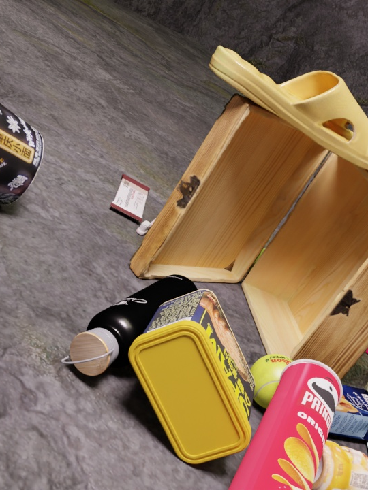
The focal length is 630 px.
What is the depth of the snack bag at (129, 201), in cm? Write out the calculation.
Edges: (138, 181), (125, 215)
Real span across the view ≈ 5.9 cm
Apparent span = √((138 − 125)² + (215 − 181)²) = 36 px
Distance from the camera = focal length × real span ÷ apparent span = 630 × 5.9 ÷ 36 = 103.2 cm
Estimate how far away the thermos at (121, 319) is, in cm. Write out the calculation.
Edges: (179, 275), (81, 374)
Real span across the view ≈ 15.0 cm
Apparent span = √((179 − 81)² + (374 − 275)²) = 139 px
Distance from the camera = focal length × real span ÷ apparent span = 630 × 15.0 ÷ 139 = 68.0 cm
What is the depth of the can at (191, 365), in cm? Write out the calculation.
Edges: (163, 303), (234, 453)
Real span across the view ≈ 16.3 cm
Apparent span = √((234 − 163)² + (453 − 303)²) = 166 px
Distance from the camera = focal length × real span ÷ apparent span = 630 × 16.3 ÷ 166 = 61.9 cm
